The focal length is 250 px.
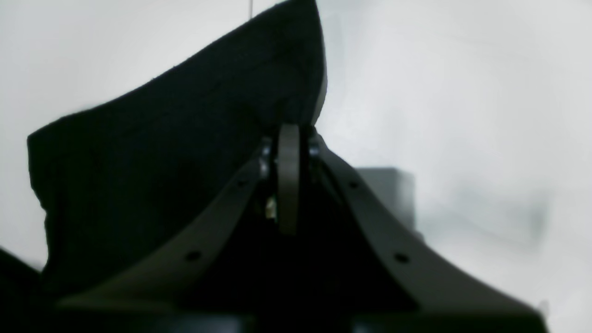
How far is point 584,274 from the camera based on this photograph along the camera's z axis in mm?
102

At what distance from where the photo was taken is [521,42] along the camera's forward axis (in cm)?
10.6

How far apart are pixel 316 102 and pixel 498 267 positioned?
0.353 ft

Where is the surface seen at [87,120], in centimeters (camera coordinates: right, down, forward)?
(-12.1, -2.7, 14.5)

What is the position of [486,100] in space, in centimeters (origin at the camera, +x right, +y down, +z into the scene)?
(8.2, -2.9, 10.9)

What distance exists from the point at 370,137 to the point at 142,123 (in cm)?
12.1

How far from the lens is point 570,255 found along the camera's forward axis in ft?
0.34

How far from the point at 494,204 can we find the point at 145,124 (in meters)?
0.17

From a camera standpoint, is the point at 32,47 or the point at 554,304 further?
the point at 32,47

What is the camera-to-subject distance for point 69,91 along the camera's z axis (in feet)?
0.50

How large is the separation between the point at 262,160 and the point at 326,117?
4.2 centimetres

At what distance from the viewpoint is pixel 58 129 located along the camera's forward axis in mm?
148

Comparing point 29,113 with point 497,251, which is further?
point 29,113

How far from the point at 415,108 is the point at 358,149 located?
3.1 centimetres

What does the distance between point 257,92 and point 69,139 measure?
0.385 ft

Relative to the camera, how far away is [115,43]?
145 millimetres

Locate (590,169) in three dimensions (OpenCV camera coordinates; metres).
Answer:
(0.120, 0.001, 0.101)

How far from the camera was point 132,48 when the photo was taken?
5.60 inches

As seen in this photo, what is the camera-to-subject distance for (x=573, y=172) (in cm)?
10.2

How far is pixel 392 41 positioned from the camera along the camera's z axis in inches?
4.55

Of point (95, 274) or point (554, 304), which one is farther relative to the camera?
point (95, 274)
